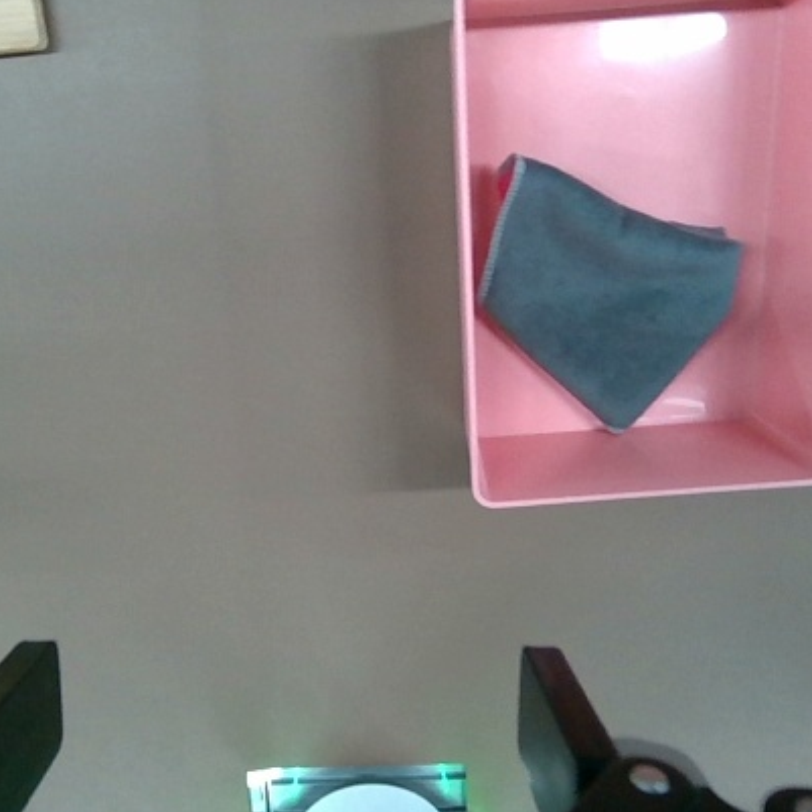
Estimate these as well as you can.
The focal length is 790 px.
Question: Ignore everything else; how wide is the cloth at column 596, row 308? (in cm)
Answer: 16.6 centimeters

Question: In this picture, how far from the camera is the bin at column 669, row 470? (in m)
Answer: 0.534 meters

